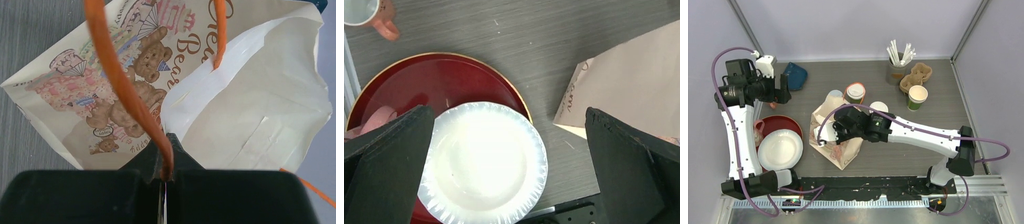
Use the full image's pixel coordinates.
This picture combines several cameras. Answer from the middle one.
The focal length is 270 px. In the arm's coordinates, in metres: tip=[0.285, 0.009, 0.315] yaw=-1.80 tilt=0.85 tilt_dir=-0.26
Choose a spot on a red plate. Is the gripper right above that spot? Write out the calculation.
Red plate: pixel (439, 83)
Spot straight below the gripper: (503, 84)
Offset right in the picture ≈ -0.105 m
Offset up in the picture ≈ 0.003 m
Picture right, in the arm's axes = (cos(yaw), sin(yaw)) = (cos(-1.80), sin(-1.80)) = (-0.227, -0.974)
Picture up, in the arm's axes = (-sin(yaw), cos(yaw)) = (0.974, -0.227)
Move = offset right × picture right + offset up × picture up = -0.105 × (-0.227, -0.974) + 0.003 × (0.974, -0.227) = (0.027, 0.102) m
Target = tip + move = (0.285, 0.009) + (0.027, 0.102) = (0.312, 0.111) m
Length of the move = √(0.027² + 0.102²) = 0.106 m
Lined up (within 0.02 m)? 0.106 ≥ 0.02, so no
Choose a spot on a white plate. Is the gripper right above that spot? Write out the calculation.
White plate: pixel (483, 164)
Spot straight below the gripper: (503, 84)
Offset right in the picture ≈ -0.033 m
Offset up in the picture ≈ -0.130 m
Picture right, in the arm's axes = (cos(yaw), sin(yaw)) = (cos(-1.80), sin(-1.80)) = (-0.227, -0.974)
Picture up, in the arm's axes = (-sin(yaw), cos(yaw)) = (0.974, -0.227)
Move = offset right × picture right + offset up × picture up = -0.033 × (-0.227, -0.974) + (-0.130) × (0.974, -0.227) = (-0.119, 0.062) m
Target = tip + move = (0.285, 0.009) + (-0.119, 0.062) = (0.166, 0.071) m
Length of the move = √((-0.119)² + 0.062²) = 0.134 m
Lined up (within 0.02 m)? 0.134 ≥ 0.02, so no
